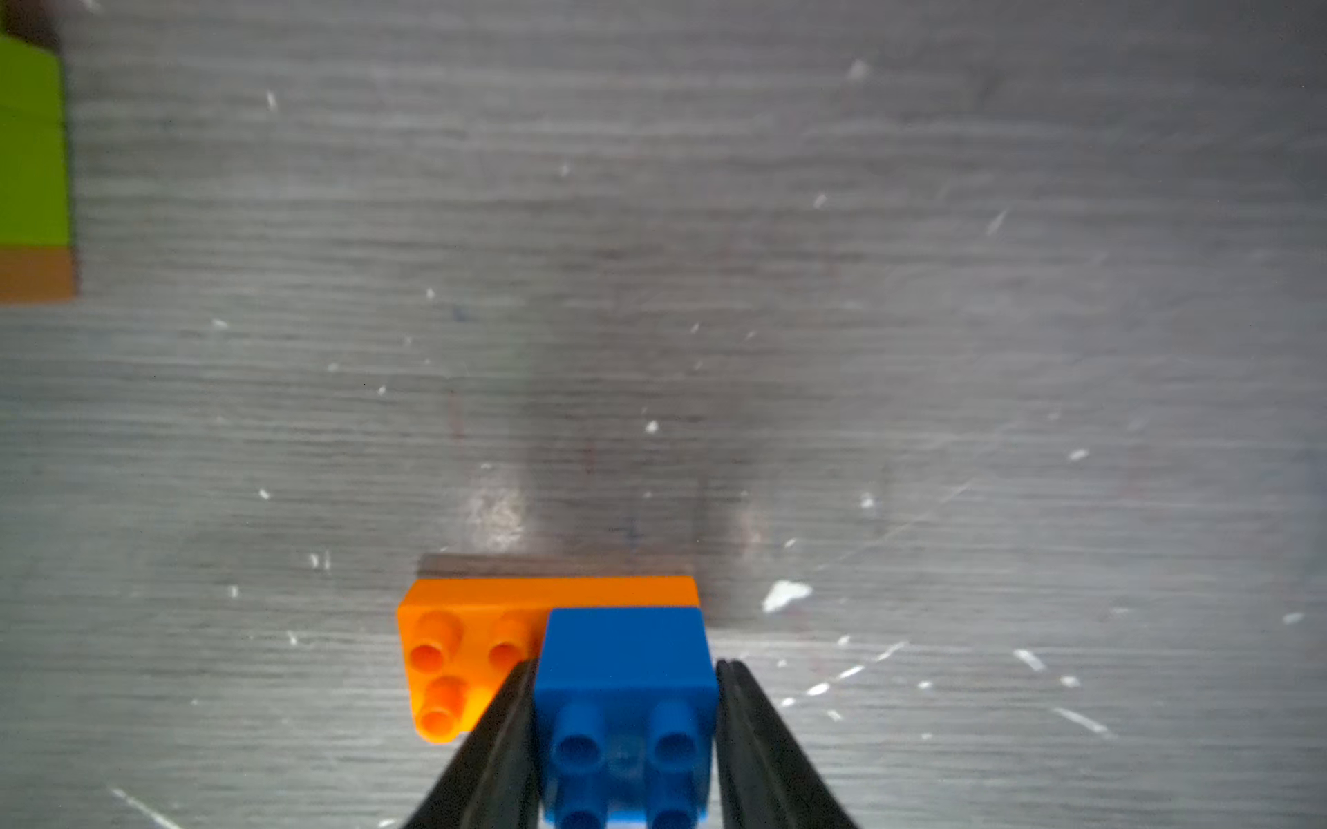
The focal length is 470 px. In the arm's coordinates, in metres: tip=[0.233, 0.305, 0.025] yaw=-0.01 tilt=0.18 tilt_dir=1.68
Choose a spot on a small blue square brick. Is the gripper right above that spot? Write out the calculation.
Small blue square brick: pixel (624, 680)
Going straight down, the gripper lands at: (648, 681)
Error right in the picture ~ -0.004 m
Error up in the picture ~ 0.010 m
Picture right, in the arm's axes = (cos(yaw), sin(yaw)) = (cos(-0.01), sin(-0.01)) = (1.000, -0.010)
Picture up, in the arm's axes = (-sin(yaw), cos(yaw)) = (0.010, 1.000)
Move = error right * picture right + error up * picture up = -0.004 * (1.000, -0.010) + 0.010 * (0.010, 1.000) = (-0.004, 0.010) m
Goal = tip + move = (0.233, 0.305) + (-0.004, 0.010) = (0.229, 0.315) m
Length of the move = sqrt((-0.004)**2 + 0.010**2) = 0.011 m
Lined up (within 0.02 m)? 0.011 < 0.02, so yes
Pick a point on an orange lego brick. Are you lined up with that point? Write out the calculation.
Orange lego brick: pixel (472, 623)
Going straight down, the gripper lands at: (648, 681)
Error right in the picture ~ -0.038 m
Error up in the picture ~ 0.009 m
Picture right, in the arm's axes = (cos(yaw), sin(yaw)) = (cos(-0.01), sin(-0.01)) = (1.000, -0.010)
Picture up, in the arm's axes = (-sin(yaw), cos(yaw)) = (0.010, 1.000)
Move = error right * picture right + error up * picture up = -0.038 * (1.000, -0.010) + 0.009 * (0.010, 1.000) = (-0.038, 0.009) m
Goal = tip + move = (0.233, 0.305) + (-0.038, 0.009) = (0.195, 0.314) m
Length of the move = sqrt((-0.038)**2 + 0.009**2) = 0.039 m
Lined up (within 0.02 m)? 0.039 >= 0.02, so no
